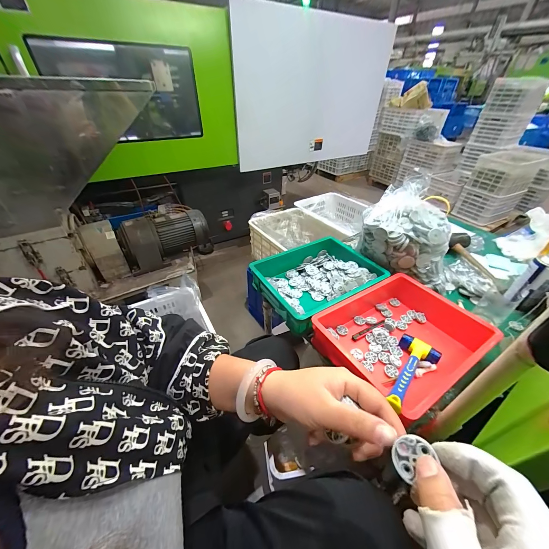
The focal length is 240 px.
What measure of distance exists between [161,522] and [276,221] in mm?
1327

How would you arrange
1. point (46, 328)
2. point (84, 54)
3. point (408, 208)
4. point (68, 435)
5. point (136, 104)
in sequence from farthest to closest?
point (84, 54) > point (136, 104) > point (408, 208) > point (46, 328) > point (68, 435)

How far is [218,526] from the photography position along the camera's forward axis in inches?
13.62

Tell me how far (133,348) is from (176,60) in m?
1.982

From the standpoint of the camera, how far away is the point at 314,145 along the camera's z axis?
2033 mm

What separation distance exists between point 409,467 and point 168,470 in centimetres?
21.0

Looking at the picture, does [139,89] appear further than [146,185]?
No

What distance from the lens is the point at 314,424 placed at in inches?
8.16

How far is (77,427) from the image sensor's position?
169 millimetres

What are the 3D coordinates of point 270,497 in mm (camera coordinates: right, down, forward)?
(-7, 376, 404)

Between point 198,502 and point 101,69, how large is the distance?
2796 mm

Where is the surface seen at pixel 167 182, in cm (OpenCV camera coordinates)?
(-85.6, -73.5, 191.2)

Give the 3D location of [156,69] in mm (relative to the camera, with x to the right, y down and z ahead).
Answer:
(-799, -1382, 1616)

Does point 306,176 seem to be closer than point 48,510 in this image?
No

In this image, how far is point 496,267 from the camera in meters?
0.884

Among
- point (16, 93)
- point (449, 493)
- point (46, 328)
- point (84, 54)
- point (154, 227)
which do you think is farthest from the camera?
point (84, 54)

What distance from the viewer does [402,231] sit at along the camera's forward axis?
2.230 feet

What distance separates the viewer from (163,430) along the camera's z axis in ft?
0.769

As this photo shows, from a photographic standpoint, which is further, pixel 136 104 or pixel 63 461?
pixel 136 104

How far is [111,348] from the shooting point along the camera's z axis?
26.9 centimetres

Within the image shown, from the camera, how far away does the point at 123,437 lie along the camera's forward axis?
0.648ft

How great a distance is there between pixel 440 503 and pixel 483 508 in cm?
5.0

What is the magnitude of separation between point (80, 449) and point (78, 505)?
0.034 m
